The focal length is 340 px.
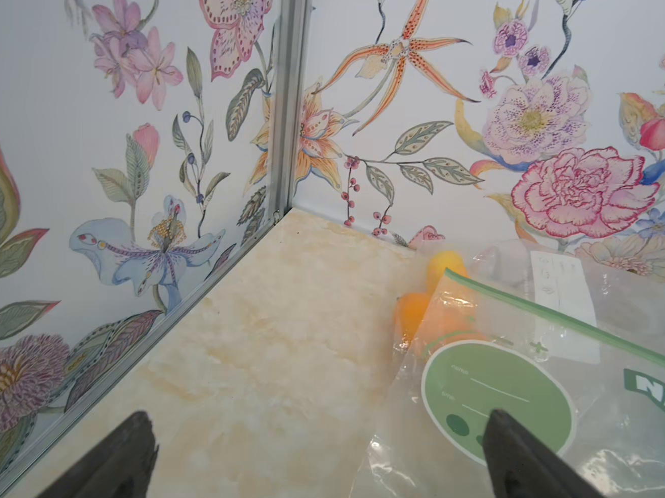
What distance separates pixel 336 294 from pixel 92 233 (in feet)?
0.94

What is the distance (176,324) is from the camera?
385 millimetres

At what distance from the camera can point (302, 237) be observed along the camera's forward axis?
1.809 ft

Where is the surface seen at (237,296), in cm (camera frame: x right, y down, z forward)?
(-12.3, 5.6, 43.1)

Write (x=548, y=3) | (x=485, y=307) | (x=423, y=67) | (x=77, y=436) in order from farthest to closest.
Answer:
(x=423, y=67) > (x=548, y=3) > (x=485, y=307) > (x=77, y=436)

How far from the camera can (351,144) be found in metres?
0.56

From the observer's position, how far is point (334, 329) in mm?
419

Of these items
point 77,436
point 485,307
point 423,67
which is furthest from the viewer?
point 423,67

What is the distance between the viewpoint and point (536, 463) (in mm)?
78

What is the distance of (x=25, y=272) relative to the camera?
10.51 inches

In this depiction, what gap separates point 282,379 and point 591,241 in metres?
0.47

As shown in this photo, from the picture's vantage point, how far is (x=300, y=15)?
46.8cm

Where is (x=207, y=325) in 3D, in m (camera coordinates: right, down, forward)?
(-0.146, 0.083, 0.391)

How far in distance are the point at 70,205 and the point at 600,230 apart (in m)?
0.64

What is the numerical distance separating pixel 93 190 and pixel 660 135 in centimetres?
62.4

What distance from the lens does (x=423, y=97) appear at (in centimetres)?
48.5

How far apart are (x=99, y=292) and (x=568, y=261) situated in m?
0.51

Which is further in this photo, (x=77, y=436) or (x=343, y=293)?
(x=343, y=293)

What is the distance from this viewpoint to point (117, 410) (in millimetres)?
304

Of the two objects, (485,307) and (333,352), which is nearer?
(485,307)

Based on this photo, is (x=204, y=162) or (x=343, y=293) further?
(x=343, y=293)

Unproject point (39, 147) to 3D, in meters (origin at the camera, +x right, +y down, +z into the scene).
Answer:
(-0.222, -0.072, 0.246)

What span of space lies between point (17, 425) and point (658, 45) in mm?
739
